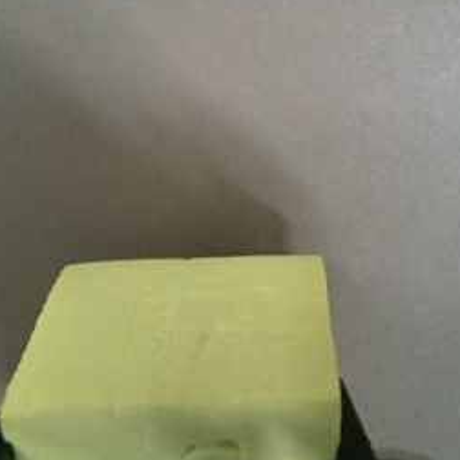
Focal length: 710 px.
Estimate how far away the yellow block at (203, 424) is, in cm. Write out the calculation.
True span ≈ 5.7 cm
Opposite edges: (2, 424), (338, 424)
Span in pixels = 338 − 2 = 336 px
Depth = focal length × true span ÷ span in pixels = 710 × 5.7 ÷ 336 = 12.0 cm
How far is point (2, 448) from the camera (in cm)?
12.4
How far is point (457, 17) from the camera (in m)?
0.17
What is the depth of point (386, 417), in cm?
19.9
